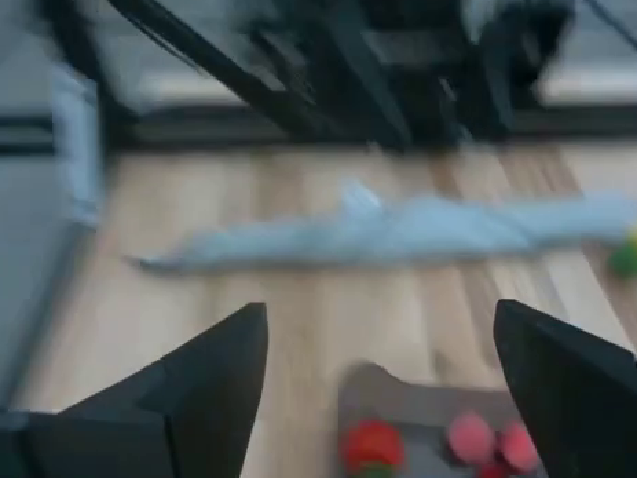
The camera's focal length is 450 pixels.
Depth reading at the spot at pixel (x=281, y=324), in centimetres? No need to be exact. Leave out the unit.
38
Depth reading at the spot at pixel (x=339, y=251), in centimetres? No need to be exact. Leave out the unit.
41
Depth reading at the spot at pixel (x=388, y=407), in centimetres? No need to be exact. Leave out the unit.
30
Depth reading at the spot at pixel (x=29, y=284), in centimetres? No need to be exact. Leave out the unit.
41
